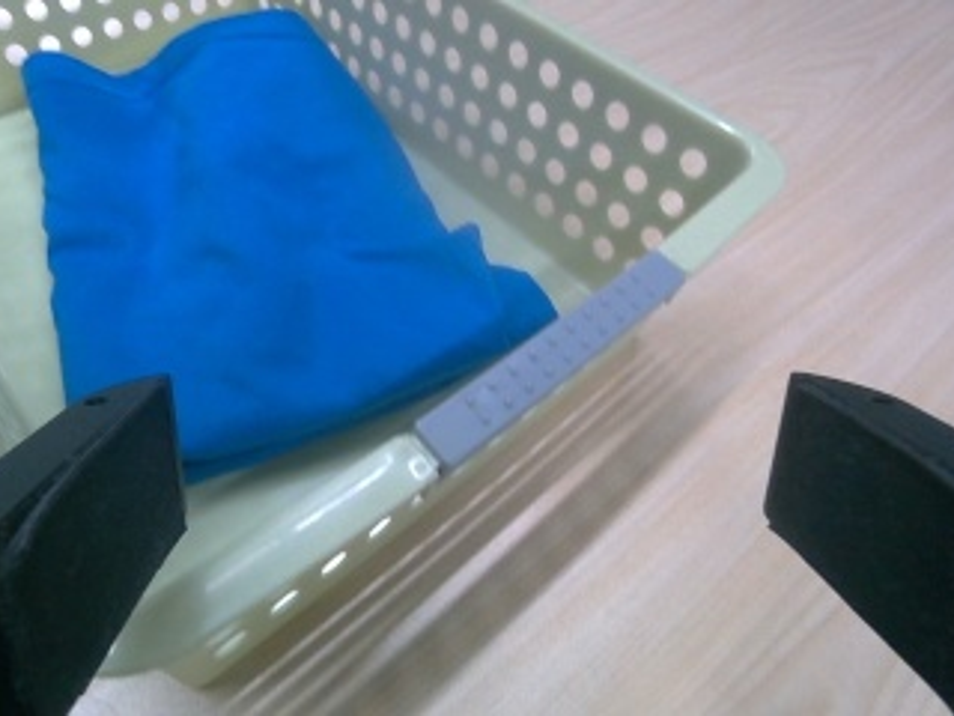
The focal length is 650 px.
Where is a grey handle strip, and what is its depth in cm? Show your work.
Location: (517, 383)
Edge pixels: (536, 335), (569, 378)
Span in pixels = √((569 - 536)² + (378 - 335)²) = 54 px
True span ≈ 1.1 cm
Distance = focal length · true span / span in pixels = 650 · 1.1 / 54 = 13.2 cm
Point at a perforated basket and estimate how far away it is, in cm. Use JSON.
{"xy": [606, 180], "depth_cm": 22.7}
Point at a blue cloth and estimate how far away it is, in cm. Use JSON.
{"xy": [266, 275], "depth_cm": 21.2}
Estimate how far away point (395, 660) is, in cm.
17.3
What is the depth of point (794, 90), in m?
0.370
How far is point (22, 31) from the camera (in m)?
0.280
